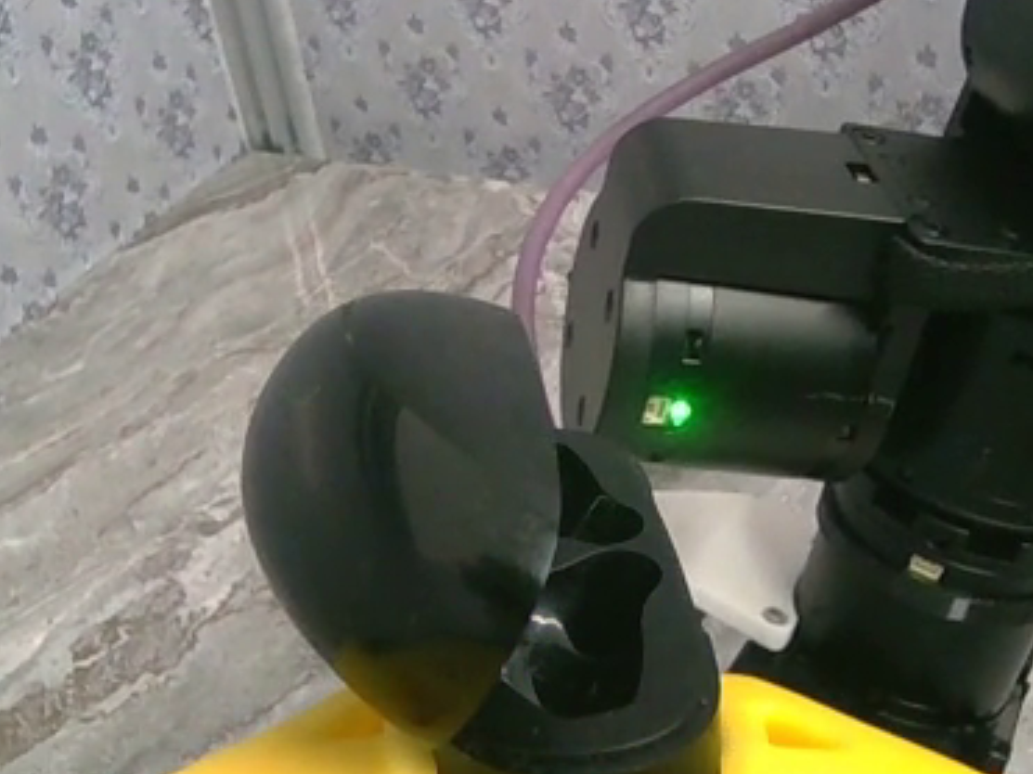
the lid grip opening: 2 centimeters.
